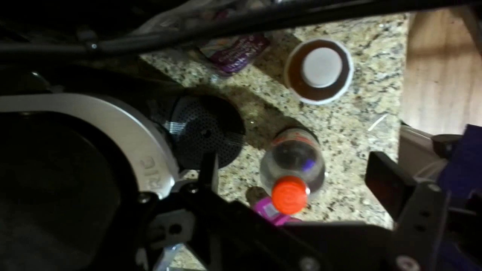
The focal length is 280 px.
Sweeping your gaze down the frame from its upper edge, which would you notice first, the lid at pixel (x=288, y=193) or the likely coffee pod?
the likely coffee pod
If a lid made to fit the lid were put over the likely coffee pod, would it be too small?
yes
With a single light equally far from each, which of the likely coffee pod or the lid would shade a bigger patch of the surface behind it?
the likely coffee pod
